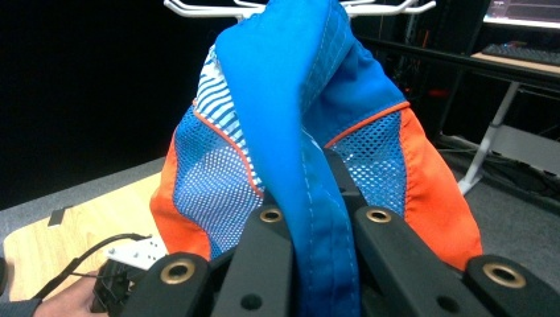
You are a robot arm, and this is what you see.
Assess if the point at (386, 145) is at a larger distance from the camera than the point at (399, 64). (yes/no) No
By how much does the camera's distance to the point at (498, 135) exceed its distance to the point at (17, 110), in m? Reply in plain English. With the point at (17, 110) set to zero depth, the point at (498, 135) sits at 0.29 metres.
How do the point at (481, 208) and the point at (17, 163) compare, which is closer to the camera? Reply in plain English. Out of the point at (481, 208) and the point at (17, 163), closest to the camera is the point at (17, 163).
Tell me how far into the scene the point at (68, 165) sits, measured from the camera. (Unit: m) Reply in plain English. The point at (68, 165) is at a depth of 1.36 metres.
